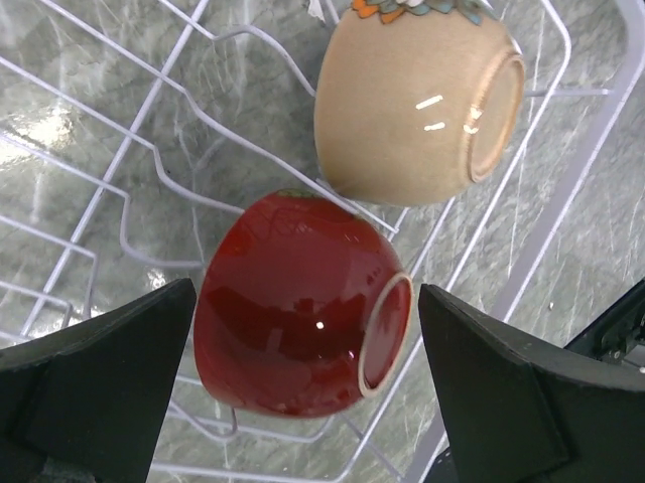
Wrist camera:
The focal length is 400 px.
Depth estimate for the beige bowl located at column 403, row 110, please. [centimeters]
Looks like 15.8 cm.
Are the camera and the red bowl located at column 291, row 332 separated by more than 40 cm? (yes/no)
No.
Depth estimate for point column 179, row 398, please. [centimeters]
25.5 cm.
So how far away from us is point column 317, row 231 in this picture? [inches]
Somewhere near 6.5 in.
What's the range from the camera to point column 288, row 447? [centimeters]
Somewhere near 30.8 cm.
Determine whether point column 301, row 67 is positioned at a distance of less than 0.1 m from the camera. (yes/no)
No.
